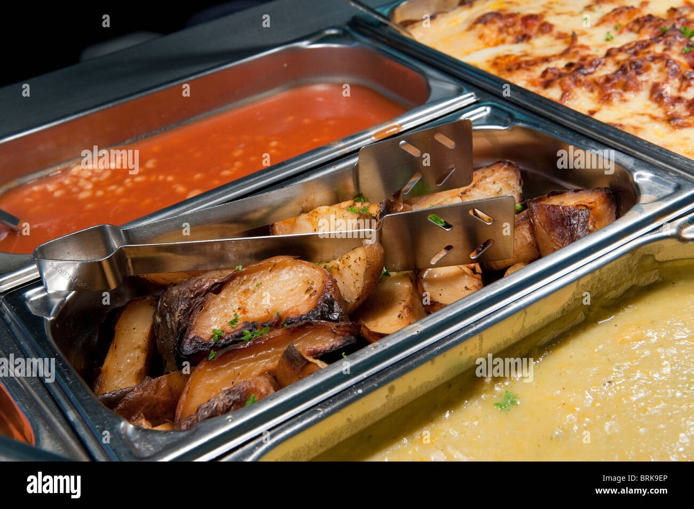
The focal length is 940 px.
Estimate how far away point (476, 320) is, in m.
0.42
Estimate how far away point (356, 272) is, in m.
0.44
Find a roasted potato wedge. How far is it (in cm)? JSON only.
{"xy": [261, 359], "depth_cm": 40.7}
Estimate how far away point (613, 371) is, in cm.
43.5
